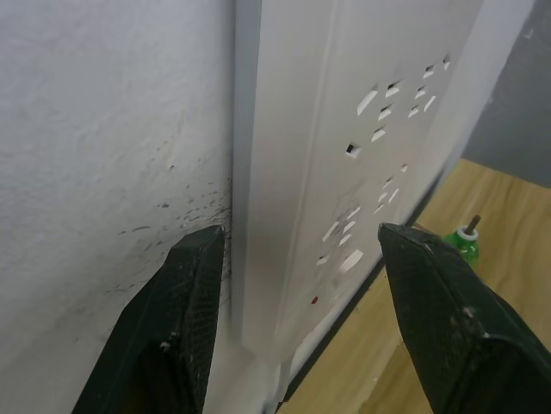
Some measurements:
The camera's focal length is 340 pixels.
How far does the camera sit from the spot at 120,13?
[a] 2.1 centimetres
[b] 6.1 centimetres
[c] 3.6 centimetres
b
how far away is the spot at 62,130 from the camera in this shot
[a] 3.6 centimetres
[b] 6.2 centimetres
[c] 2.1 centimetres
b
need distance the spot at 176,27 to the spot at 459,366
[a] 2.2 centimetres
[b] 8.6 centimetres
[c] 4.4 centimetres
b
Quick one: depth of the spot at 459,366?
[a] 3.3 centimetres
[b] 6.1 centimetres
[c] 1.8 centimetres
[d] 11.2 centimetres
b
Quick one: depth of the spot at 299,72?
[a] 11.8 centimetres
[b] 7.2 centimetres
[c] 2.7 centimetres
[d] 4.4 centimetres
b
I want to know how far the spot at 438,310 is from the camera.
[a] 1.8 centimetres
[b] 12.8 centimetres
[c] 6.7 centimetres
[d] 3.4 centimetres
c
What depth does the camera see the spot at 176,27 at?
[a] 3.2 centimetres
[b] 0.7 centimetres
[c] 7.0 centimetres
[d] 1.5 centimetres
c
